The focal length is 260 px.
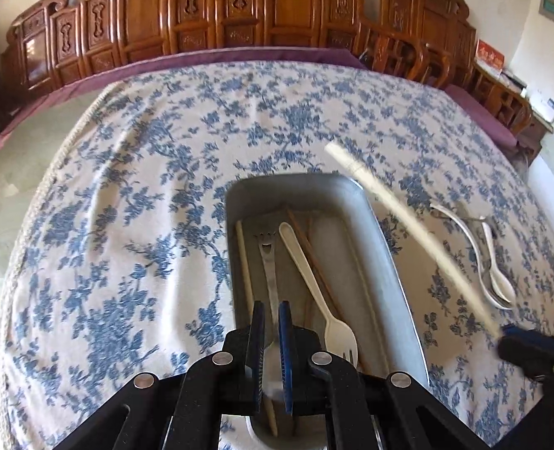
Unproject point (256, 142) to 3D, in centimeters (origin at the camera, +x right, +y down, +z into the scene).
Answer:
(-2.7, -11.1, 32.9)

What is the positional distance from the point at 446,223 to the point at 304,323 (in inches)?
9.04

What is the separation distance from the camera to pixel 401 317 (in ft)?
0.536

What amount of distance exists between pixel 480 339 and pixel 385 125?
1.193 feet

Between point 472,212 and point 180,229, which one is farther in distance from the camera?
point 472,212

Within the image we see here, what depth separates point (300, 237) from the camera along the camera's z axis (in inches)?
9.53

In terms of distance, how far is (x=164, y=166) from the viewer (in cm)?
29.5

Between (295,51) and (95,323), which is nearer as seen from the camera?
(95,323)

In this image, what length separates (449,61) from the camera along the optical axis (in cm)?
59.4

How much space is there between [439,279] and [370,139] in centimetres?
23.3

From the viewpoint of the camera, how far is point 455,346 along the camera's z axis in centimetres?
18.7

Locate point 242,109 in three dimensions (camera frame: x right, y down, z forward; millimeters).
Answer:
(-56, -189, 383)

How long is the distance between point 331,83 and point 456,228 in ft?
1.290

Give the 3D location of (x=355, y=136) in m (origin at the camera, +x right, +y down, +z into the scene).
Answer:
(0.119, -0.137, 0.361)

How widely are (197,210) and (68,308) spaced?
0.175m

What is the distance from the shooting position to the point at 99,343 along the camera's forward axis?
0.550 ft

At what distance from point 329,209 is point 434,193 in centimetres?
17.7

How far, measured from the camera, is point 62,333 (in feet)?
0.539

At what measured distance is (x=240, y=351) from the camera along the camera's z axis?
8.2cm

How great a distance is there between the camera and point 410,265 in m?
0.238

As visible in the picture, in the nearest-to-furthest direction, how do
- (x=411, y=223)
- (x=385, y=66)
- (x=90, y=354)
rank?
(x=90, y=354)
(x=411, y=223)
(x=385, y=66)

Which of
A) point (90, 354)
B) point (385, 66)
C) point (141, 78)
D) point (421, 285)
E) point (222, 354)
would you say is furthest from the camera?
point (385, 66)

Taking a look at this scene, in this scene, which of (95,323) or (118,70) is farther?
(118,70)
